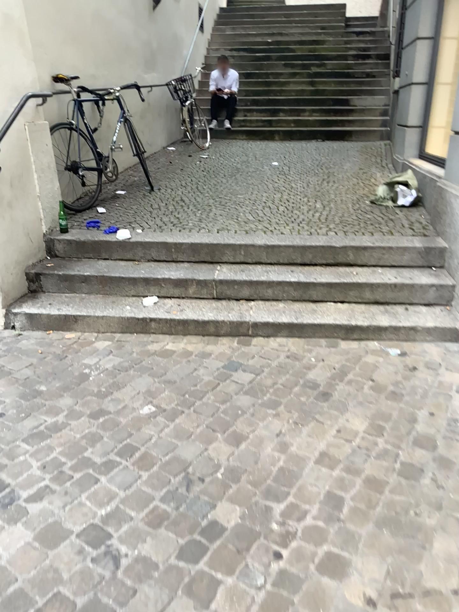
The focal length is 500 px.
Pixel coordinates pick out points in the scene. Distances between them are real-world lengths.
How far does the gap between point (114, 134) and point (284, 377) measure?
3168mm

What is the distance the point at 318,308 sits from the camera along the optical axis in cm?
301

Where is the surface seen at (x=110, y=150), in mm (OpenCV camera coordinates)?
(-1089, -1365, 4633)

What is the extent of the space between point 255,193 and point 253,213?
58 cm

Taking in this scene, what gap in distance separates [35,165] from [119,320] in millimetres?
1204

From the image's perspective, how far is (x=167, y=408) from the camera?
7.47ft

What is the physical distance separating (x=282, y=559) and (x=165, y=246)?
7.45 ft

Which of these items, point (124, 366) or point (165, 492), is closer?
point (165, 492)

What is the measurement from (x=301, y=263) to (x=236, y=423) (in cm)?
148

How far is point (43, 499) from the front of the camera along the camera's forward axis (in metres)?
1.77

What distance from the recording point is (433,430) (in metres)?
2.13

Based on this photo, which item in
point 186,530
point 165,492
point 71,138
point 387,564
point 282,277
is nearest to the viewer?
point 387,564

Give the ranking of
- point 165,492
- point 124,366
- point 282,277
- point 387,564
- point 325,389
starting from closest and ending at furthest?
1. point 387,564
2. point 165,492
3. point 325,389
4. point 124,366
5. point 282,277

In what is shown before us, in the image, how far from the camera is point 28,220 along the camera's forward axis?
3.24 meters

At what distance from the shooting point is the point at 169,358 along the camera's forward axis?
2.73 meters

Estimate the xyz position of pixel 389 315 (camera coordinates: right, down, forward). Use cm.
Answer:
(94, 10, 295)

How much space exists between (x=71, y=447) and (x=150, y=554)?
2.12ft

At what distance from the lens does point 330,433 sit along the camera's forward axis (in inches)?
82.9

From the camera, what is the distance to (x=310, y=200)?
14.9 ft

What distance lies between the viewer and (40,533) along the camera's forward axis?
1634 mm

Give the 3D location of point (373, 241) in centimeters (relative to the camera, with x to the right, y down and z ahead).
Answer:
(97, -39, 339)

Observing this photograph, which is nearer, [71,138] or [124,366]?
[124,366]

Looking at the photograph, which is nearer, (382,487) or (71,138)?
(382,487)
